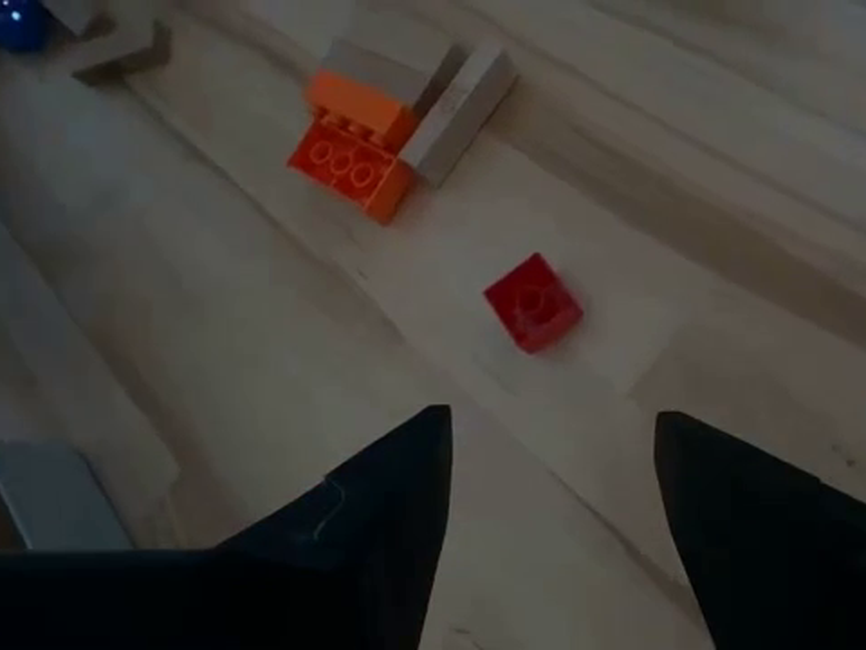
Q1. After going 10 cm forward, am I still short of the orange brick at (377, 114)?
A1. Yes.

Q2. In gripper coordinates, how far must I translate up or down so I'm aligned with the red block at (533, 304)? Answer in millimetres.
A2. Down 26 mm.

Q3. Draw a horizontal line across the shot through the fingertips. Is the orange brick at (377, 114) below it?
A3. No.

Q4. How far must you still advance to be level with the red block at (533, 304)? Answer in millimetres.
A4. 151 mm.

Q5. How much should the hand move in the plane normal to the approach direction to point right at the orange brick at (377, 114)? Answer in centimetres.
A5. Left 7.6 cm and up 5.3 cm.

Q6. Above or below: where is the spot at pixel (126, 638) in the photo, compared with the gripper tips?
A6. Below.

